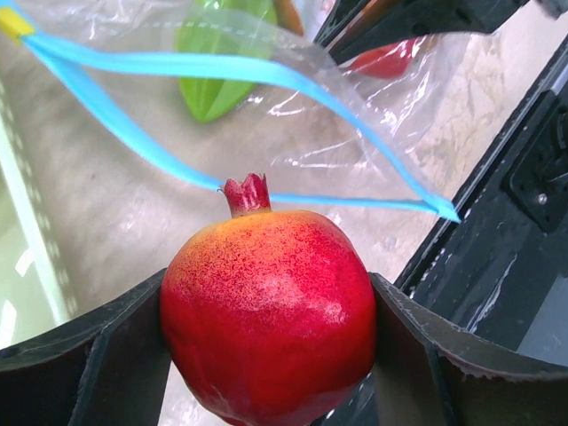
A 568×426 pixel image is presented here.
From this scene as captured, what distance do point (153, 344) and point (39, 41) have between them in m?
0.150

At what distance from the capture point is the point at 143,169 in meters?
0.242

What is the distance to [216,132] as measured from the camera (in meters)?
0.260

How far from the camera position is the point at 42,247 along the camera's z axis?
0.148m

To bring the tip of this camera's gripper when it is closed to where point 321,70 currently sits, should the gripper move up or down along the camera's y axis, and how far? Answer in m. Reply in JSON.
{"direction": "up", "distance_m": 0.098}

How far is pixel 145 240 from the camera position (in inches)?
9.38

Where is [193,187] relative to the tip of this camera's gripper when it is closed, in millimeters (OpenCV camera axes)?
(-55, -42, 103)

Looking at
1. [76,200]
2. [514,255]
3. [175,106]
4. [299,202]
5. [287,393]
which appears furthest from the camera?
[514,255]

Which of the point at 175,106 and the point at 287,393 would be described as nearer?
the point at 287,393

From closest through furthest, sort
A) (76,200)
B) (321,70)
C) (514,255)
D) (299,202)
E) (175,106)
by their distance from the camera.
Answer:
(321,70) < (76,200) < (175,106) < (299,202) < (514,255)

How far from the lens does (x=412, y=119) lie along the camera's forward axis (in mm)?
313

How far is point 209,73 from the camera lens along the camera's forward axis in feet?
0.537

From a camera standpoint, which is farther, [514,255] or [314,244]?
[514,255]

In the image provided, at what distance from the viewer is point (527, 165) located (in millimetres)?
341

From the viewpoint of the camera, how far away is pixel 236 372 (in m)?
0.099

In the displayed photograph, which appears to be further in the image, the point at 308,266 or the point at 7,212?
the point at 7,212

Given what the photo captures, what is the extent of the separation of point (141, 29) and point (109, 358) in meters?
0.228

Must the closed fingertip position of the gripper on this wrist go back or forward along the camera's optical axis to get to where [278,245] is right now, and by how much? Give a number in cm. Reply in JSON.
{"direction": "back", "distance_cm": 4.0}

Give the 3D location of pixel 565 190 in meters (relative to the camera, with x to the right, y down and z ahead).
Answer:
(0.268, -0.022, 0.355)

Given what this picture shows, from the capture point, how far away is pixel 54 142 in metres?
0.227

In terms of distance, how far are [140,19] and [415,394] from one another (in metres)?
0.264

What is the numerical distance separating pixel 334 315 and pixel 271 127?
195 millimetres

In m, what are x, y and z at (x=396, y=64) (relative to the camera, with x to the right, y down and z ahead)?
(0.076, -0.100, 0.255)

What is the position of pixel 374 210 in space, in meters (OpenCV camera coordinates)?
(0.071, -0.002, 0.296)

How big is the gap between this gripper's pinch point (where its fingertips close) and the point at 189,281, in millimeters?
47

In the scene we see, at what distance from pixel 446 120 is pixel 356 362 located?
28.3 cm

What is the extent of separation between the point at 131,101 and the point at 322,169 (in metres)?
0.137
